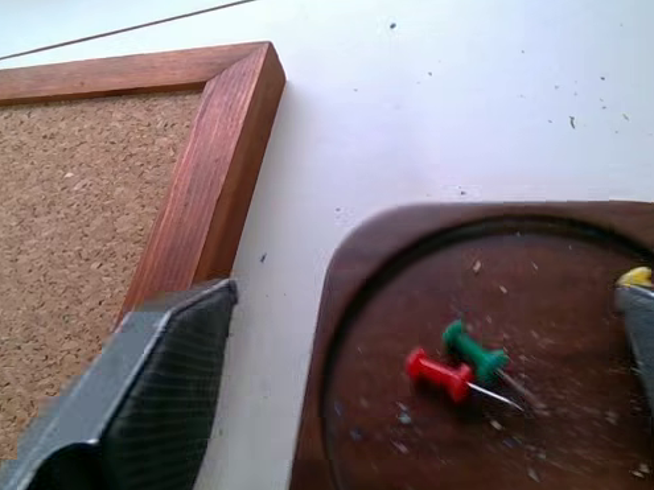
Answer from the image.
Camera-to-red pushpin at [437, 377] range? (in cm)
about 10.3 centimeters
What's the depth of the green pushpin at [474, 353] in this frame? (in cm)
about 10.3 centimeters
Depth of the tray at [367, 270] from the viewer? (in cm)
about 12.1 centimeters
Let me know whether point [69, 200] is farther from the camera than 30 centimeters. Return a boolean.
false
Tell me which of point [439, 262] and point [361, 466] is more distant from the lens.
point [439, 262]
Where along the depth axis is point [445, 392], counting from the camera? (in cm)
about 10.3 centimeters
How far away from the viewer does point [542, 403] sit? (in cm)
about 9.8 centimeters
